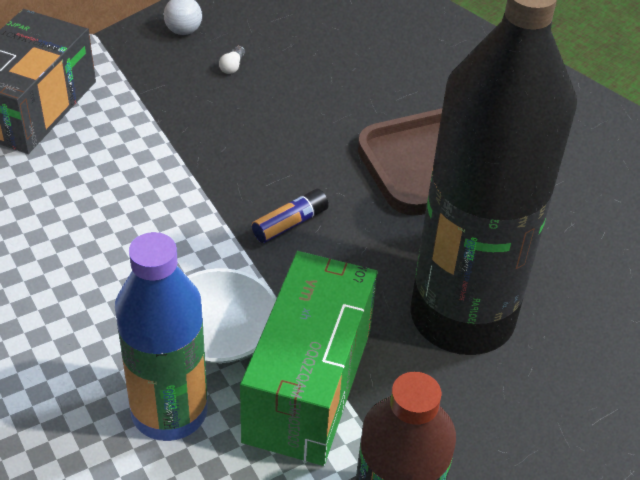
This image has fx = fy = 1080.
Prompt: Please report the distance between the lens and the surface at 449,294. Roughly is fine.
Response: 82 cm

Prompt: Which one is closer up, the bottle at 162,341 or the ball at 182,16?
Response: the bottle

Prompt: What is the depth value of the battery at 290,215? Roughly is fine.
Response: 94 cm

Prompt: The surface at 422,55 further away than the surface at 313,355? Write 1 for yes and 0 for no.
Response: 1

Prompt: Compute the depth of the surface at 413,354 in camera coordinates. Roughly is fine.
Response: 86 cm

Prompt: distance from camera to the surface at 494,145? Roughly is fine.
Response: 70 cm

